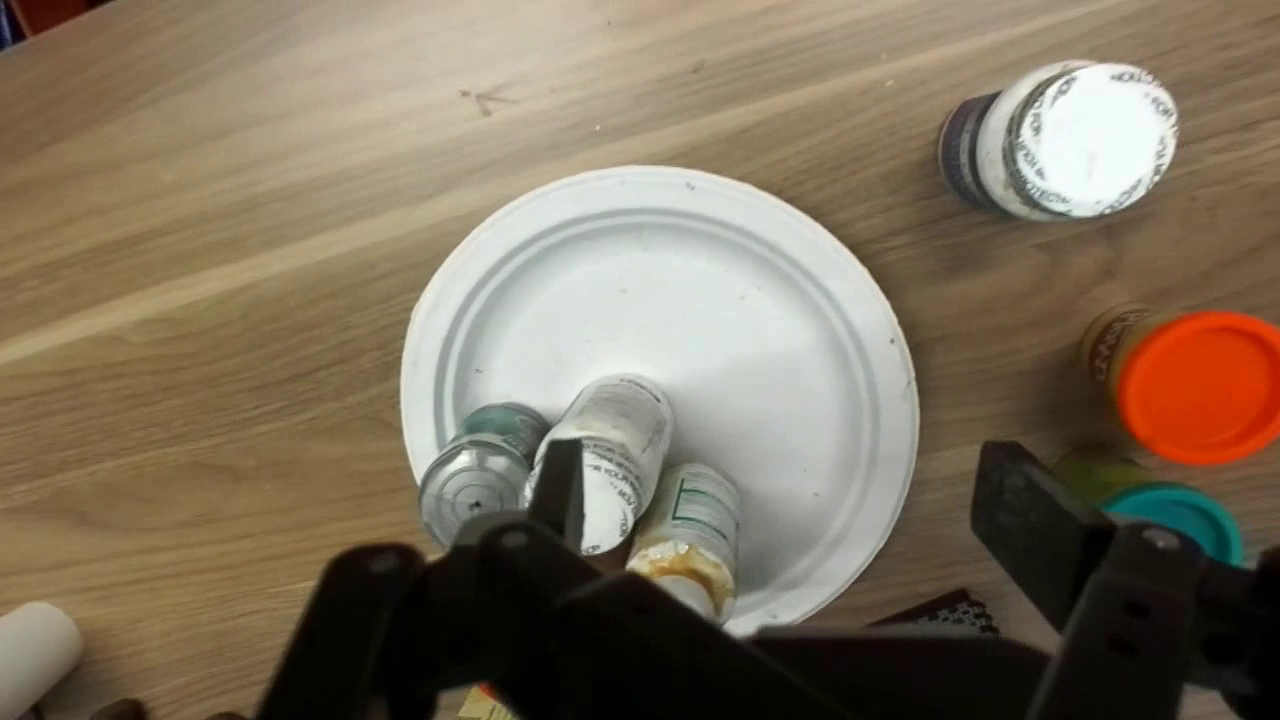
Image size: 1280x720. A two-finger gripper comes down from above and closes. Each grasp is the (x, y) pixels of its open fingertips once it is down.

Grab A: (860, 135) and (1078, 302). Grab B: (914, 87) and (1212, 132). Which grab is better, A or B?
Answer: B

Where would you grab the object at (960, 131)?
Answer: [[1035, 249], [1058, 29]]

